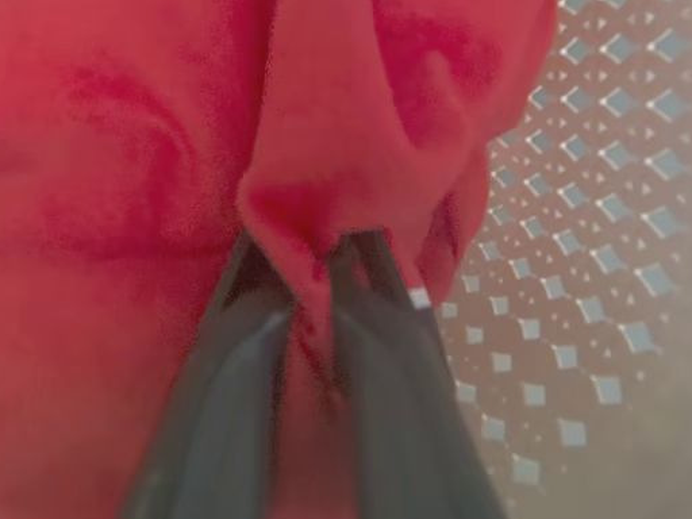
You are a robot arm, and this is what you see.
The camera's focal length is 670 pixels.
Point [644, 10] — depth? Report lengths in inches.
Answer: approximately 6.2 in
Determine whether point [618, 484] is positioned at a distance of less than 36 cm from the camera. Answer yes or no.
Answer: yes
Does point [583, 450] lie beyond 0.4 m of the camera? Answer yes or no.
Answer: no
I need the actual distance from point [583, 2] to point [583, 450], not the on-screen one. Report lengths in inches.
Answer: approximately 4.5 in
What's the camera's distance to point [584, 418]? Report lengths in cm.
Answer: approximately 16.5 cm
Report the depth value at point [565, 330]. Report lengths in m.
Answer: approximately 0.182 m
